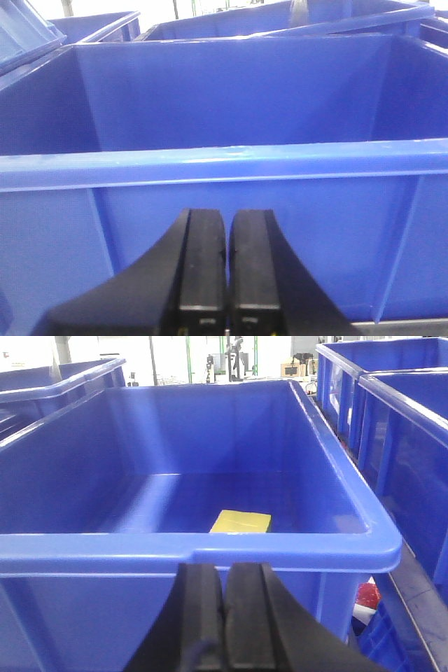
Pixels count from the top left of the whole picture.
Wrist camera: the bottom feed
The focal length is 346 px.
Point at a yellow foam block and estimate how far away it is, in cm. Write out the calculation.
Pixel: (241, 521)
Endpoints: (215, 520), (270, 524)
Size in pixels = √((270 - 215)² + (524 - 520)²) = 55 px
True size ≈ 6.4 cm
Distance from the camera = focal length × true size / size in pixels = 346 × 6.4 / 55 = 40.3 cm
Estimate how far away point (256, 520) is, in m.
0.402
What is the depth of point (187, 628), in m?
0.079
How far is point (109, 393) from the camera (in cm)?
60.9
